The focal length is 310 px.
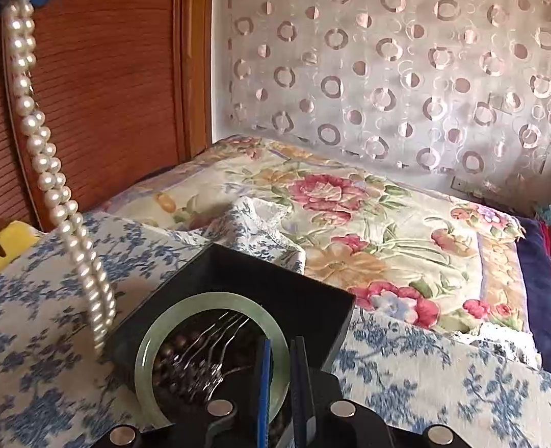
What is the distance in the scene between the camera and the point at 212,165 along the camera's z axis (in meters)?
1.190

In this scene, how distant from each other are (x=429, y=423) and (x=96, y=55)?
1173 millimetres

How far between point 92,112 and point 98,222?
695 millimetres

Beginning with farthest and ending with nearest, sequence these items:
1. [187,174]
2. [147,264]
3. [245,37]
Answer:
[245,37], [187,174], [147,264]

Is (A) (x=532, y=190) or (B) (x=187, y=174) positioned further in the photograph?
(A) (x=532, y=190)

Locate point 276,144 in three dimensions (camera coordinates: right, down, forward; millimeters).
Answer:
(2, -362, 1393)

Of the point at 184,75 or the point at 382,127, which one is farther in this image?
the point at 382,127

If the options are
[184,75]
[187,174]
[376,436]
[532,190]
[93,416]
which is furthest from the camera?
[532,190]

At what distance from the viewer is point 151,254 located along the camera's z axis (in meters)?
0.337

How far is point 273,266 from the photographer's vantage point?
0.236m

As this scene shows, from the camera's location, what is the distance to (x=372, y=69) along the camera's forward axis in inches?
66.48

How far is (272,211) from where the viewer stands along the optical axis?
3.177 feet

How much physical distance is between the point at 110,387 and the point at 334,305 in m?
0.186

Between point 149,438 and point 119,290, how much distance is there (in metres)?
0.256

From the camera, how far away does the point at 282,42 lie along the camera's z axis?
1828 millimetres

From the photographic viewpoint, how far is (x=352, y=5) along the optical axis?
1530 millimetres

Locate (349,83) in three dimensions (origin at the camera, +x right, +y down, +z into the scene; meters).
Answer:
(0.453, -0.891, 1.793)

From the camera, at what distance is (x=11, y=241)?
49.7 cm

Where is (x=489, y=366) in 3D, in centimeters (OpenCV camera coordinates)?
(19.3, 12.0, 21.1)

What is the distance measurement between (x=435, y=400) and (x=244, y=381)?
191 millimetres

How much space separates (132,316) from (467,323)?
69.3cm

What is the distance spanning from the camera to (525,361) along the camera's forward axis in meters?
0.488

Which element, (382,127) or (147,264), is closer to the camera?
(147,264)
